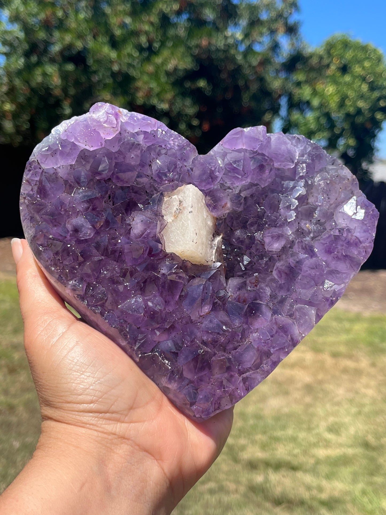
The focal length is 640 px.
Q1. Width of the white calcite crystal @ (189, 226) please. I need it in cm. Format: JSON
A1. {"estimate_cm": 2.5}

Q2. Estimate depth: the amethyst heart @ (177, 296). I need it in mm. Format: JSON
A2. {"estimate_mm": 291}

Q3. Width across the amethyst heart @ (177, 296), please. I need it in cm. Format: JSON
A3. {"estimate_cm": 15.4}

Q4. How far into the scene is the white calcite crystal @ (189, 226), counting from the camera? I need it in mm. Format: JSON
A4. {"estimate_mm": 285}

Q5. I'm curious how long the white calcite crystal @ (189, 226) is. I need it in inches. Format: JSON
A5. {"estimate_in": 1.4}

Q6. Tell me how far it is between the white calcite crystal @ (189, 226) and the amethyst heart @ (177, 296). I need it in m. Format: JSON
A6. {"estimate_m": 0.032}

